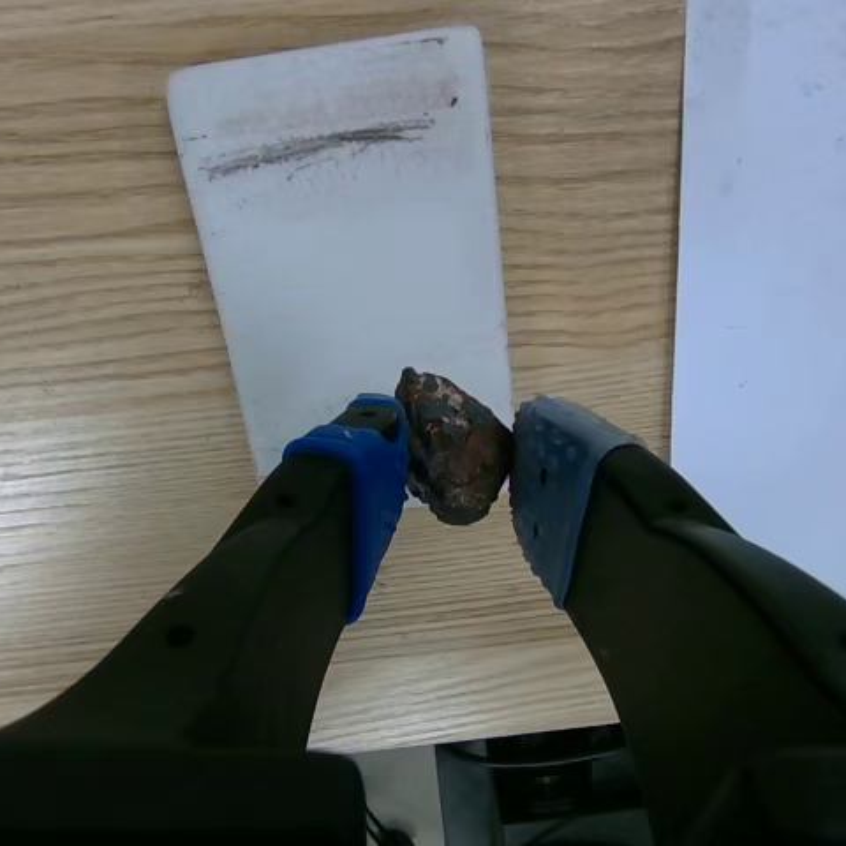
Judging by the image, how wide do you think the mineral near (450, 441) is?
20 mm.

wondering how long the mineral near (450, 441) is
29 mm.

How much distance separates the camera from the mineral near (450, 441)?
131 mm.

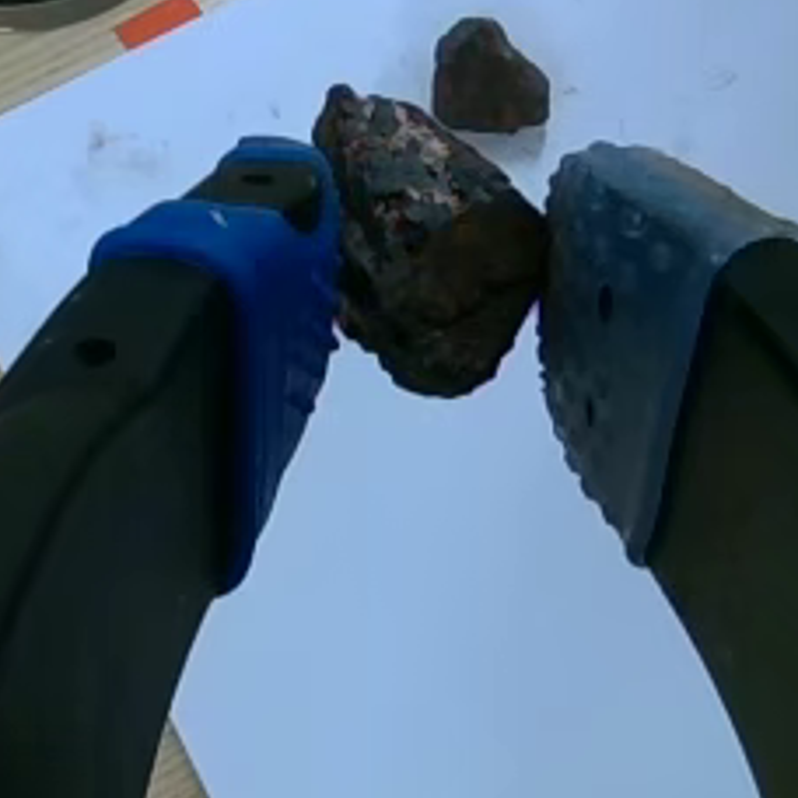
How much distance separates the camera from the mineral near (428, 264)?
132 mm.

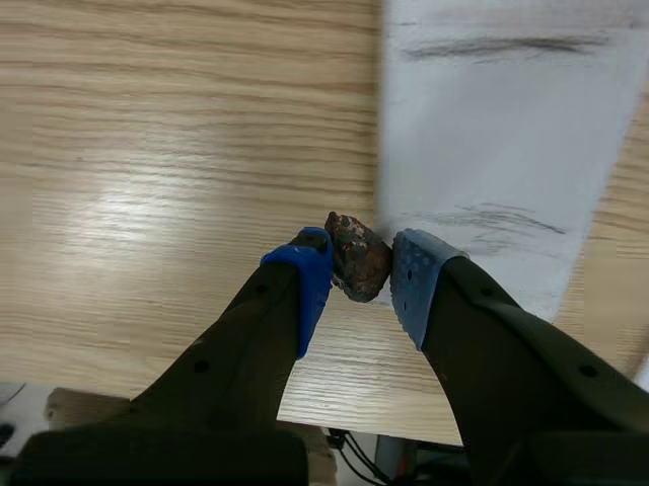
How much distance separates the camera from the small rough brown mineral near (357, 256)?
131 mm.

